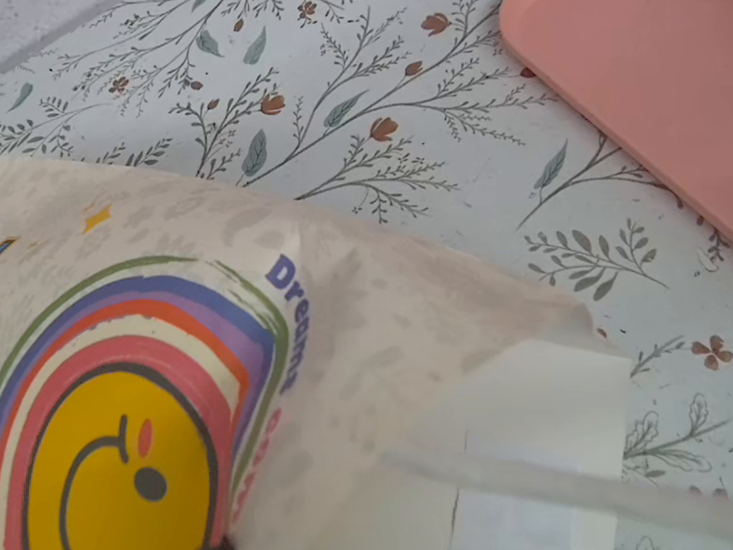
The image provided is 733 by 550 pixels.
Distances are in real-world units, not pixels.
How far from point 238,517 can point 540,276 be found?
0.232 m

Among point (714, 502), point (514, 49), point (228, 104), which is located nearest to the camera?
point (714, 502)

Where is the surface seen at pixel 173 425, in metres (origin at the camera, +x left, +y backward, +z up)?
(0.036, -0.112, -0.026)

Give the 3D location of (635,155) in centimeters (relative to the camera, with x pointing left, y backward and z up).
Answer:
(-11.6, -31.1, 5.2)

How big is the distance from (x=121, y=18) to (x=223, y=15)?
93 millimetres

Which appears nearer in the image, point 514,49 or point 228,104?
point 514,49

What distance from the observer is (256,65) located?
397mm

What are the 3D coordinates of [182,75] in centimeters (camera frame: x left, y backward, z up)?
(12.9, -40.7, 12.9)

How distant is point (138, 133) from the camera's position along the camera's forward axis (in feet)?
1.295

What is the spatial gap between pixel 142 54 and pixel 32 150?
0.340ft

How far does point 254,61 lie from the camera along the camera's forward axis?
0.398 m

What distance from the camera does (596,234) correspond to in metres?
0.308

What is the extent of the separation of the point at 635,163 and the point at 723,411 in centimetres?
10.6

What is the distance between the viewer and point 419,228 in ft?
1.070

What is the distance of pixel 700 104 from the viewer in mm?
321

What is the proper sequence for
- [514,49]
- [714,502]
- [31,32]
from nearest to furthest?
[714,502] → [514,49] → [31,32]

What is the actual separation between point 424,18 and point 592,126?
0.389 ft

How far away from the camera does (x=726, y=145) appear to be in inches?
12.24

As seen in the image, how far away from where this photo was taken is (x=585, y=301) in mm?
297

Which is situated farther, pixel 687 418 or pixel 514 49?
pixel 514 49

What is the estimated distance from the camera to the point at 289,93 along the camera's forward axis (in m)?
0.381

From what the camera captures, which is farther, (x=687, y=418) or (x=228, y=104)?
(x=228, y=104)
